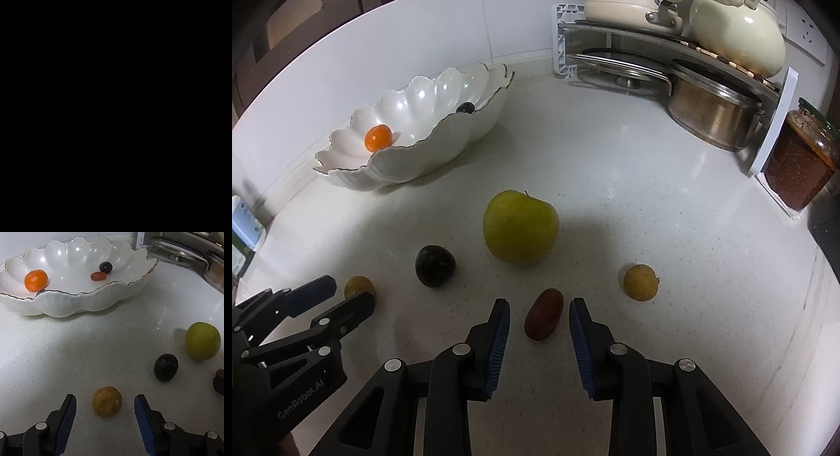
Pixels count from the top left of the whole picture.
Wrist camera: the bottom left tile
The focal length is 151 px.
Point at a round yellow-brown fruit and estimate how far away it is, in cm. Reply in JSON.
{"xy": [106, 401], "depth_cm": 12.3}
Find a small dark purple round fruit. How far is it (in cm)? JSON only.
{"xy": [105, 267], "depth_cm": 25.7}
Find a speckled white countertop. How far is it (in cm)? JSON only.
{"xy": [8, 377], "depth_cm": 15.4}
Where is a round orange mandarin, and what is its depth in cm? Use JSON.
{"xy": [35, 280], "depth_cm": 21.7}
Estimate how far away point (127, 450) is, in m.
0.12
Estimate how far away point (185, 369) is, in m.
0.17
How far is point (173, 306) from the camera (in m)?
0.24
